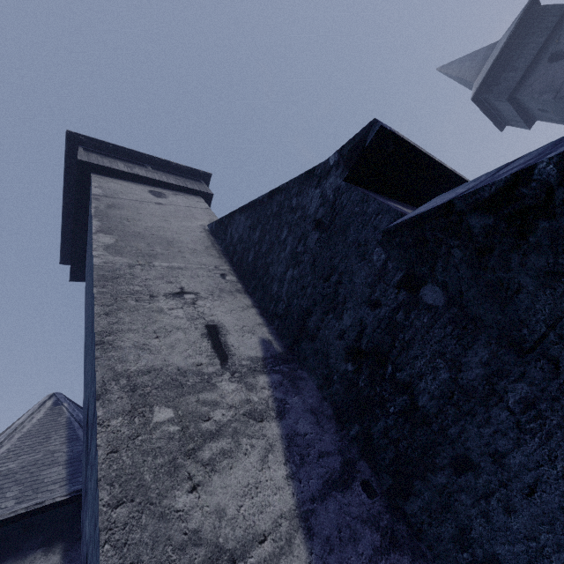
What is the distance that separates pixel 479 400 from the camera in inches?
87.5

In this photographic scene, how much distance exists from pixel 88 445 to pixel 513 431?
4.35 metres

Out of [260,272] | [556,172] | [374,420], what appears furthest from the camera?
[260,272]

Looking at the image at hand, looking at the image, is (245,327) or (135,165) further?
(135,165)

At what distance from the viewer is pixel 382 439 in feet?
9.57

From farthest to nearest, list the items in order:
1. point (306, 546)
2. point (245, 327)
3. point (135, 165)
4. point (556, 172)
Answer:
point (135, 165), point (245, 327), point (306, 546), point (556, 172)

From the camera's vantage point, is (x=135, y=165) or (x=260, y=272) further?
(x=135, y=165)

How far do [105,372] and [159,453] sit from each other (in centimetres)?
104

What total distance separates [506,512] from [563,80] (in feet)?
59.2

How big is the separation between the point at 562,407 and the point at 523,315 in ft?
2.17

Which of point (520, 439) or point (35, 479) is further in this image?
point (35, 479)

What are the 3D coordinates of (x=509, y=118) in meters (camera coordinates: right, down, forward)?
(12.68, -9.10, 15.70)

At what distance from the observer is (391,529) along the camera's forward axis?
2568 millimetres

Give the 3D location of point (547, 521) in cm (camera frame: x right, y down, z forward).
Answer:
(178, 160, 189)

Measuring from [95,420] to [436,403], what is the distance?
3074mm

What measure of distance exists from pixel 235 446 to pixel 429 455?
1776 mm

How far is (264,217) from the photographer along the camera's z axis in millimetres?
4953

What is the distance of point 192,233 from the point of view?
21.6ft

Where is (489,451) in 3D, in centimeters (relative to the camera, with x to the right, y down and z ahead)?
(159, 130, 216)

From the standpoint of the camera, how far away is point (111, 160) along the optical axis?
8359mm

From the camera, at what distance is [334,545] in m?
2.30

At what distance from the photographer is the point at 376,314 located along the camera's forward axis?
302 cm

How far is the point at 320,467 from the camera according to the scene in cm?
283
